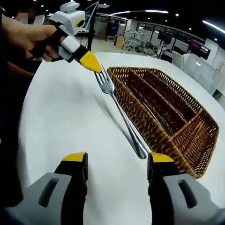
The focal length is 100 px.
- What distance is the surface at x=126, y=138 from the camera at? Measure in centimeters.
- Close to 24.1 centimeters.
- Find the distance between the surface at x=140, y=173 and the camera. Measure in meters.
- Roughly 0.168 meters.
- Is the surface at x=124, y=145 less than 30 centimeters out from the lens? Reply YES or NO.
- YES
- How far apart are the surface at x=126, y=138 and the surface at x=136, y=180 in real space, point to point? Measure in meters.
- 0.110 meters
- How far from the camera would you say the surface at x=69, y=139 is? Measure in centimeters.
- Somewhere near 24.0 centimeters.
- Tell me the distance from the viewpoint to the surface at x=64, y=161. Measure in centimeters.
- Roughly 8.1 centimeters from the viewpoint.
